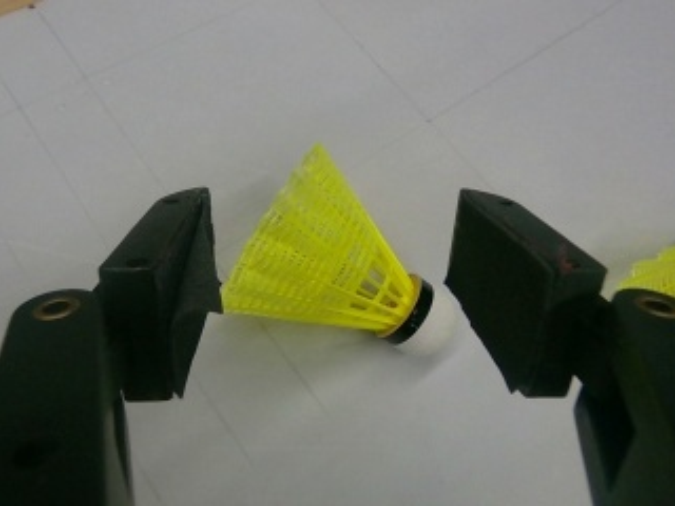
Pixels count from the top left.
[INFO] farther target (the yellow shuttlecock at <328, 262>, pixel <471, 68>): pixel <471, 68>
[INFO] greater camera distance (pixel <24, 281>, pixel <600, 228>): pixel <600, 228>
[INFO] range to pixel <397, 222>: 199 mm
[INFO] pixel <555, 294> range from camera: 79 mm
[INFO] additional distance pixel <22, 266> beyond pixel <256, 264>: 36 mm
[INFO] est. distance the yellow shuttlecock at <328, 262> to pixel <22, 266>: 119 mm
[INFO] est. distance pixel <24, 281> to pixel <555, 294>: 175 mm
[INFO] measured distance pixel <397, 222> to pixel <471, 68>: 98 mm
